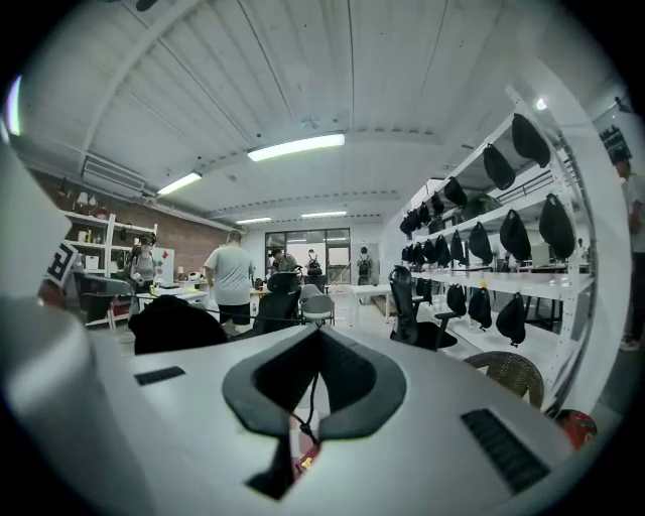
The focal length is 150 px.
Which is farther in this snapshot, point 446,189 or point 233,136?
point 233,136

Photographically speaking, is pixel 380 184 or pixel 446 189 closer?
pixel 446 189

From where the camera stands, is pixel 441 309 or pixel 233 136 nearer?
pixel 441 309

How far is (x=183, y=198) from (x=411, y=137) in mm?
5003

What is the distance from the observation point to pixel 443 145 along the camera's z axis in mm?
1467

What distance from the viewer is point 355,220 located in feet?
15.617

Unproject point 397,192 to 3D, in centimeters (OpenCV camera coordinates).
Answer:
(189.8, -145.4, 340.2)

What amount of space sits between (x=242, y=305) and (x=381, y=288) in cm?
214.7

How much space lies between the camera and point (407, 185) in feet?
9.645

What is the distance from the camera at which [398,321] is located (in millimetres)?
1262

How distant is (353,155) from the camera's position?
2.187 meters

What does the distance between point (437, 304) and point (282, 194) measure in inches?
143.57

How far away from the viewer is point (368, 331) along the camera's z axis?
7.822ft

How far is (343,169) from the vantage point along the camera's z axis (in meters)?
2.593

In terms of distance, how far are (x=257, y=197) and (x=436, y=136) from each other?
3812mm

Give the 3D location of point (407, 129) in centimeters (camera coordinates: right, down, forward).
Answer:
(114.8, -162.0, 152.7)

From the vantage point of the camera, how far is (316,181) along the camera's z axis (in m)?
3.015

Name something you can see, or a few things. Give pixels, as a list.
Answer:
- bag (177, 326)
